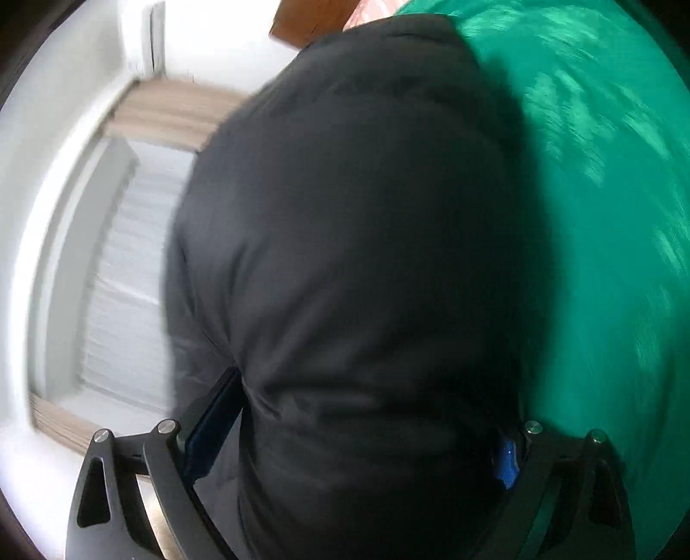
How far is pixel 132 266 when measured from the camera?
203.1cm

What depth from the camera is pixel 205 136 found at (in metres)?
1.585

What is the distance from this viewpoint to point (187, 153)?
1.710 metres

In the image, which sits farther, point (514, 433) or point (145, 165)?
point (145, 165)

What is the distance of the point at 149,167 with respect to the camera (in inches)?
78.49

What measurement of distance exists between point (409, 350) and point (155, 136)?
8.028 ft

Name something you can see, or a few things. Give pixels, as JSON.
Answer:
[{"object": "green bedspread", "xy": [604, 216]}, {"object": "jacket", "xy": [352, 241]}]

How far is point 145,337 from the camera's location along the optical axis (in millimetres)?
2068

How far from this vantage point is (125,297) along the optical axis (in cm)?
198.4

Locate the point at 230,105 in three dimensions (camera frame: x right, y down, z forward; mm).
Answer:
(-1006, -1602, 1637)

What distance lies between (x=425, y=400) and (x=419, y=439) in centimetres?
1.2

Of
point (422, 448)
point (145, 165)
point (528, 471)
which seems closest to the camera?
point (528, 471)

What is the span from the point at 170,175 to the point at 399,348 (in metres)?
3.096

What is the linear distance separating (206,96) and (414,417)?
260.2 centimetres

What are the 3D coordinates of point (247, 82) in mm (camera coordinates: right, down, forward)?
(-850, -1778, 1558)

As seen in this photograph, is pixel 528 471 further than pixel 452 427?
No

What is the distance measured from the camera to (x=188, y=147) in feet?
5.057

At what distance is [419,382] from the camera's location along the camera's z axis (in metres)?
0.066
